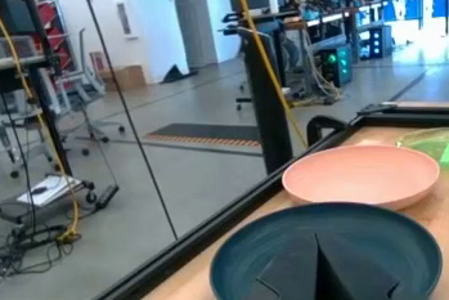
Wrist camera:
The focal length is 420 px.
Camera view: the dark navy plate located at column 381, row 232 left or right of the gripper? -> right
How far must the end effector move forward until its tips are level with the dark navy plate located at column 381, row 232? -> Roughly 10.7 inches ahead of the tips.
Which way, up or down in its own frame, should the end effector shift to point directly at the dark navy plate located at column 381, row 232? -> It's down.
